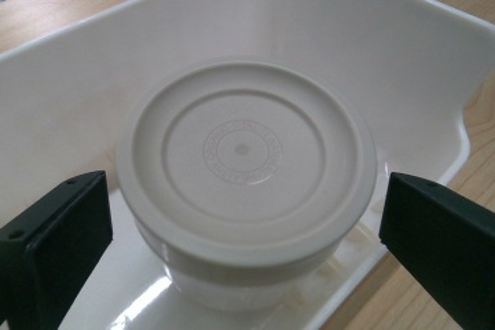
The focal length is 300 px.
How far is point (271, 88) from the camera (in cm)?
10.6
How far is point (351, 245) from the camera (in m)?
0.160
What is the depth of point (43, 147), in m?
0.146
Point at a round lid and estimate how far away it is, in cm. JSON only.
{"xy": [246, 158], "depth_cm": 9.3}
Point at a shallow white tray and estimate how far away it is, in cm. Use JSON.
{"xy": [28, 110], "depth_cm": 13.1}
